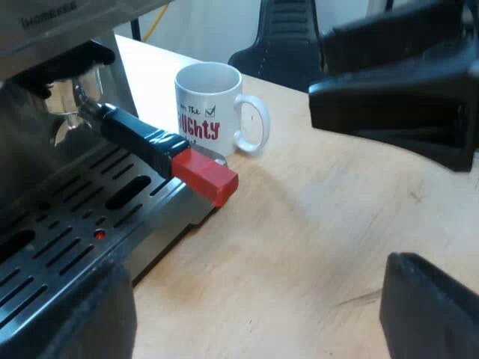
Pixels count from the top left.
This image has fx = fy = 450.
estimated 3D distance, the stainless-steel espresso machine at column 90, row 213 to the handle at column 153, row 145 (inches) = 5.4
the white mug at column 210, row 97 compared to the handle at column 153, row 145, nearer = handle
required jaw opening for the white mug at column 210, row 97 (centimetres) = 10.6
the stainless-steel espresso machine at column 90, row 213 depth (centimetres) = 41.8
